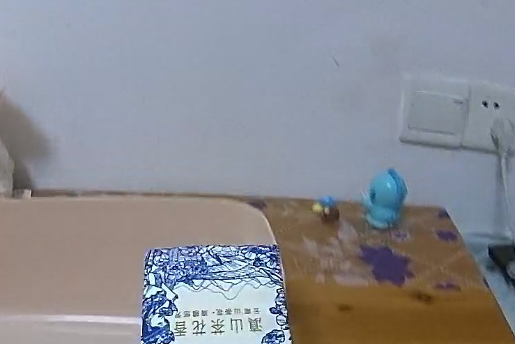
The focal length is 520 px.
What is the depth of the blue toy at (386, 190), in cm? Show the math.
Actual size ≈ 7.3 cm
Edge pixels: (375, 228), (393, 169)
Apparent size = √((393 − 375)² + (228 − 169)²) = 62 px
Depth = focal length × actual size ÷ apparent size = 520 × 7.3 ÷ 62 = 61.2 cm
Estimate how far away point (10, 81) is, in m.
0.617
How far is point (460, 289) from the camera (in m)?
0.491
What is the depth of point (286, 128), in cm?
62.7
